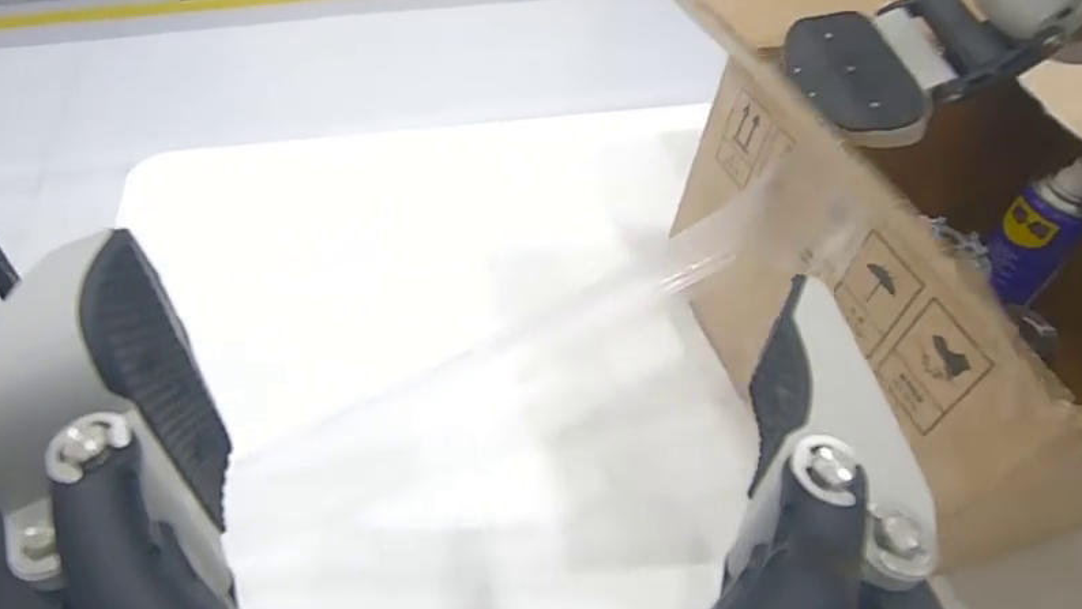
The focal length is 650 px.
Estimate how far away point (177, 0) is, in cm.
219.8
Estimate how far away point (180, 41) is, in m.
2.013
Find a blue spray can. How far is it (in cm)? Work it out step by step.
Location: (1047, 225)
Edges: (1010, 205), (1074, 247)
Size in the image = √((1074 - 1010)² + (247 - 205)²) = 77 px
Physical size ≈ 4.2 cm
Depth = focal length · physical size / size in the image = 650 · 4.2 / 77 = 35.5 cm
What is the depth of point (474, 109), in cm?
182.7
